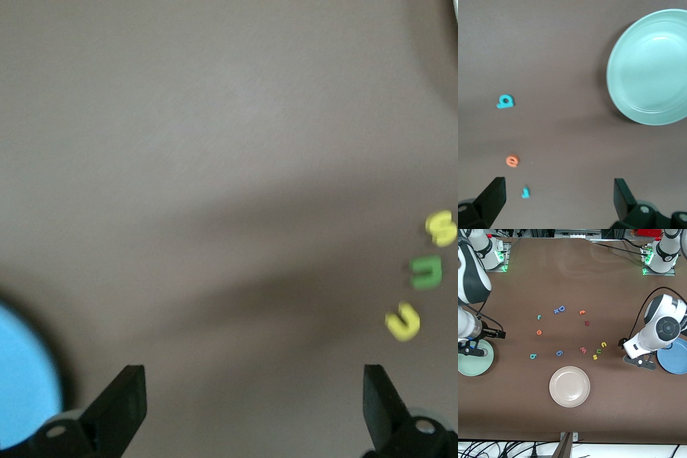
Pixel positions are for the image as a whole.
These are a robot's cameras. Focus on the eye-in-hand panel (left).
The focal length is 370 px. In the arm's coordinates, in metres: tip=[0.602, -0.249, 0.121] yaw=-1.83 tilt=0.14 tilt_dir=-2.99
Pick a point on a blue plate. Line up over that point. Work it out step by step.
Blue plate: at (9, 363)
Spot straight below the gripper: (256, 275)
Offset right in the image ≈ -0.195 m
Offset up in the image ≈ -0.060 m
Image right, in the arm's axes = (cos(yaw), sin(yaw)) = (cos(-1.83), sin(-1.83)) = (-0.256, -0.967)
Image up, in the arm's axes = (-sin(yaw), cos(yaw)) = (0.967, -0.256)
Move = offset right * image right + offset up * image up = -0.195 * (-0.256, -0.967) + (-0.060) * (0.967, -0.256) = (-0.008, 0.204) m
Target = tip + move = (0.602, -0.249) + (-0.008, 0.204) = (0.594, -0.045) m
Length of the move = sqrt((-0.008)^2 + 0.204^2) = 0.204 m
Lined up to begin with (within 0.02 m)? 0.204 >= 0.02, so no
